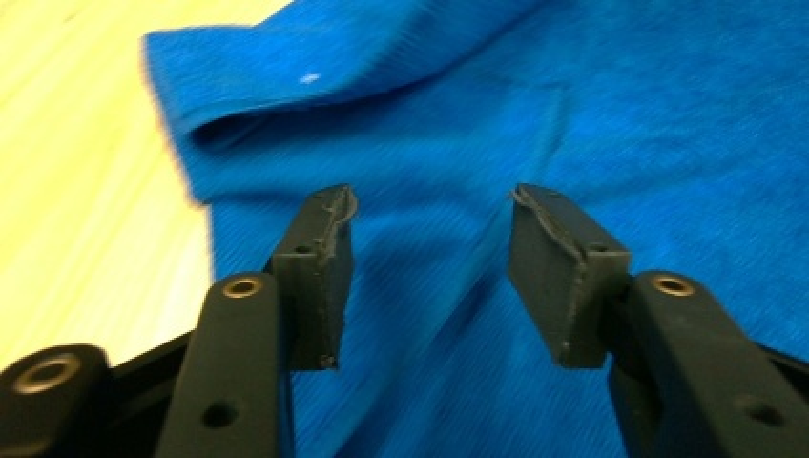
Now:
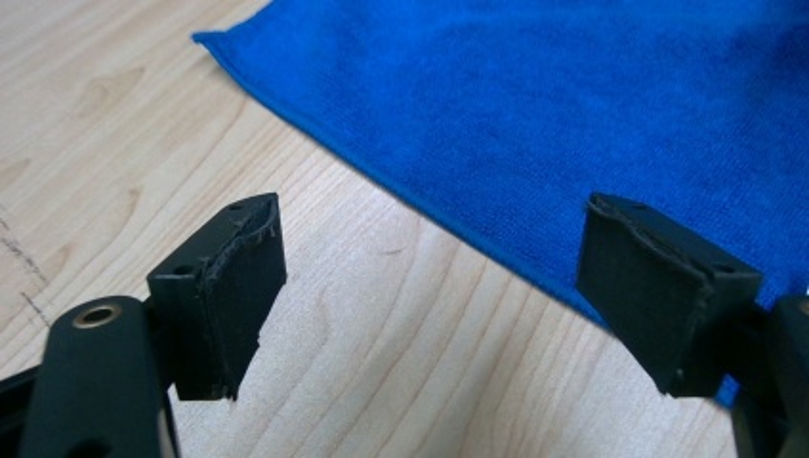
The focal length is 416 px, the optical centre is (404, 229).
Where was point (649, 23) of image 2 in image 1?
[462, 167]
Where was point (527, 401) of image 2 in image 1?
out of view
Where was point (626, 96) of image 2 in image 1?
[448, 309]
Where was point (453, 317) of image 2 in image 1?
out of view
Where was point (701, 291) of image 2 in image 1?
on the gripper
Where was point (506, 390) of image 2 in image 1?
out of view
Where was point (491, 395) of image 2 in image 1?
out of view
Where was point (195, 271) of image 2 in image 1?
on the gripper
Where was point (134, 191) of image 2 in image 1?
out of view
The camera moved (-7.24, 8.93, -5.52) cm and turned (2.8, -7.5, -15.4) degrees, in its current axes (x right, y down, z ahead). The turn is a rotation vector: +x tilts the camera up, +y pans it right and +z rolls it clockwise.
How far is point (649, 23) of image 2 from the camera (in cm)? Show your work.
In image 1: (462, 167)
Lens distortion: small
Without the rotation = (462, 167) rotated by (-2.8, 7.5, 15.4) degrees = (530, 211)
Shift in y = 211 − 23 = 188 px
Pixels from centre = 211 − 229 = -18 px
Depth = (focal length × move down − pixels from centre × move ahead) ÷ shift = (416 × 8.93 − (-18) × (-5.52)) ÷ 188 = (3714.88 − 99.36) ÷ 188 = 3615.52 ÷ 188 = 19.2 cm
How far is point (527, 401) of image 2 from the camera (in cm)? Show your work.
In image 1: out of view, so can't triangulate
Estimated depth ≈ 12.4 cm
